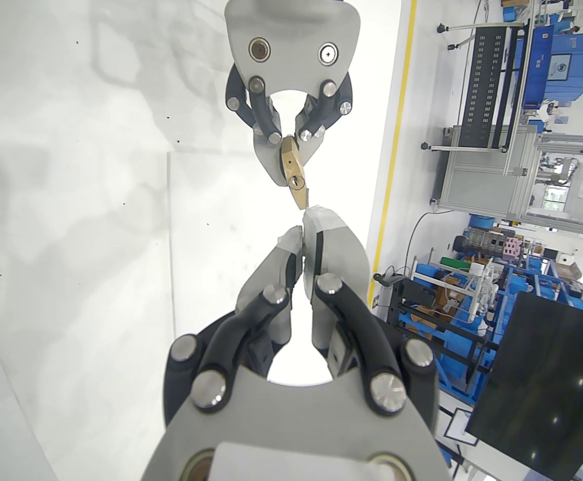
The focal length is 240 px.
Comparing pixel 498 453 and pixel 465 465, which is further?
pixel 465 465

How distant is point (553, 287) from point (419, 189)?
12.152ft

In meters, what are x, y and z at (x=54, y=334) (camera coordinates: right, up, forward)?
(-0.238, -0.096, 0.228)

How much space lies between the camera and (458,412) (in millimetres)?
2277

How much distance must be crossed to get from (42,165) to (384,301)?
290.6 cm

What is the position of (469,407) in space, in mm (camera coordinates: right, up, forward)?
(1854, -1736, 2445)

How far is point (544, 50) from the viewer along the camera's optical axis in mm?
1496

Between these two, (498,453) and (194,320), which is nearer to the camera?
(194,320)

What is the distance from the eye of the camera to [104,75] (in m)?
0.191

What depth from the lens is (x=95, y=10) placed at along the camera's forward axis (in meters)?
0.170

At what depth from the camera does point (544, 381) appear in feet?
5.315

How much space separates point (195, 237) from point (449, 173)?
3.237m

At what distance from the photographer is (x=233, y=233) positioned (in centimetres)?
32.9

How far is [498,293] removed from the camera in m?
3.428

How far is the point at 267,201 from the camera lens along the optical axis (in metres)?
0.351

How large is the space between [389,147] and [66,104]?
209.8cm

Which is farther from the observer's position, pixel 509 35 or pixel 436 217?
pixel 436 217

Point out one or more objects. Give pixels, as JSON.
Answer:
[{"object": "key", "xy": [303, 248]}, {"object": "round keyhole", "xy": [296, 181]}]
